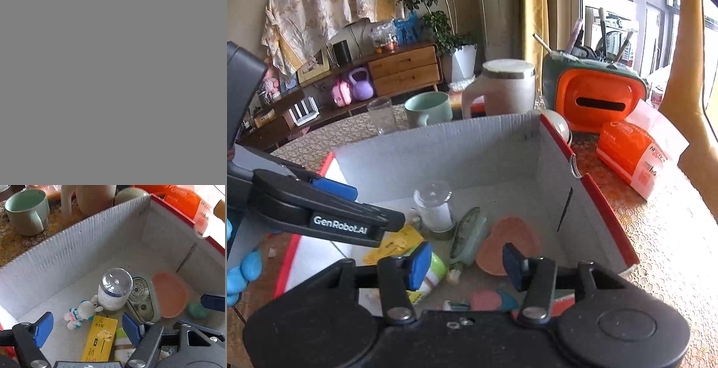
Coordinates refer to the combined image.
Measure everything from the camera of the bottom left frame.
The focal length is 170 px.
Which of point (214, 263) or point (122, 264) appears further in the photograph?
point (122, 264)

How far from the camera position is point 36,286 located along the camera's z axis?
19.5 cm

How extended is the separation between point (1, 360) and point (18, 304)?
15.9 centimetres

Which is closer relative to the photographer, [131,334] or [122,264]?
[131,334]

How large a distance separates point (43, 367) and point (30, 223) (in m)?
0.272

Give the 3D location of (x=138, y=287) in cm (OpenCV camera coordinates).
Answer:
(3.6, 1.5, 22.8)

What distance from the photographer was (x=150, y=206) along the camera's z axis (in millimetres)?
253

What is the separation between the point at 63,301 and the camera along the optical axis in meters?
0.237

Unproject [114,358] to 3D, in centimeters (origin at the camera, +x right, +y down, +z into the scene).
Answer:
(0.5, 9.5, 17.7)

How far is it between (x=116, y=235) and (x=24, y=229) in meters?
0.180

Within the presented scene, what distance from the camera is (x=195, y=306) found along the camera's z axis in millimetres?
250

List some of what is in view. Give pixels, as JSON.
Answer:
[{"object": "clear dome-capped bottle", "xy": [113, 290]}]

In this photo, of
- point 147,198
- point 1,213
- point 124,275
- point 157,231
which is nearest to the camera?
point 124,275

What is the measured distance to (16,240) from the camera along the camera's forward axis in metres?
0.298

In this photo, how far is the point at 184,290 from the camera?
24.7 centimetres

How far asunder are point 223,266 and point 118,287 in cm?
16.0

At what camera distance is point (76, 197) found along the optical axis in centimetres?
30.8

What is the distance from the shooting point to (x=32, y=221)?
0.248 meters
